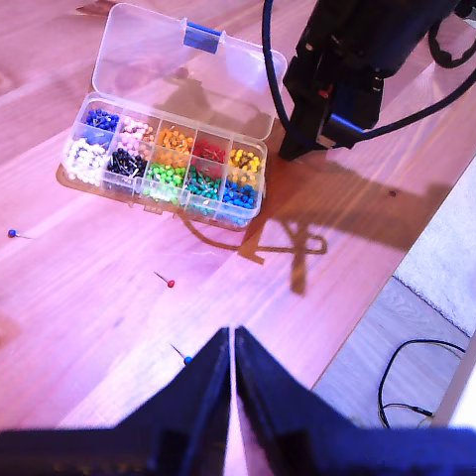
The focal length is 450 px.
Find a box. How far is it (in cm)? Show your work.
Position in the image: (180, 101)
Edge pixels: (92, 92), (264, 139)
Span in pixels = √((264 - 92)² + (139 - 92)²) = 178 px
True span ≈ 12.7 cm
Depth = focal length · true span / span in pixels = 450 · 12.7 / 178 = 32.1 cm
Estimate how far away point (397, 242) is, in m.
0.32
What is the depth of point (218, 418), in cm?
10.1
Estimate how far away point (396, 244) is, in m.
0.32
